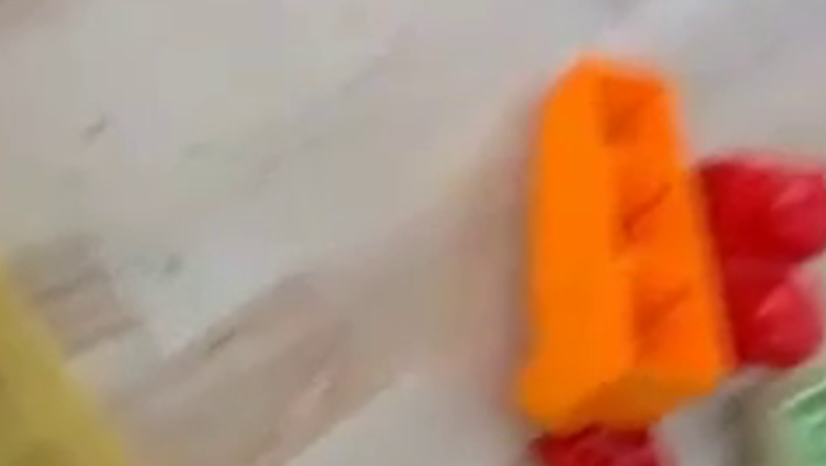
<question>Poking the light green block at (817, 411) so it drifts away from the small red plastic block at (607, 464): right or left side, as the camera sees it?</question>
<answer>left</answer>
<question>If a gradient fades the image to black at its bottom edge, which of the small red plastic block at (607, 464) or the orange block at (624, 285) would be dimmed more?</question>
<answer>the small red plastic block</answer>
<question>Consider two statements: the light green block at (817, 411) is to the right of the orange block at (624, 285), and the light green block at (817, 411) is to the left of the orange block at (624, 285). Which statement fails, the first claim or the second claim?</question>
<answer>the second claim</answer>
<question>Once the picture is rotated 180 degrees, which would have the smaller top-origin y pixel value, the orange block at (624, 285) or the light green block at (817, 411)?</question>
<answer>the light green block</answer>
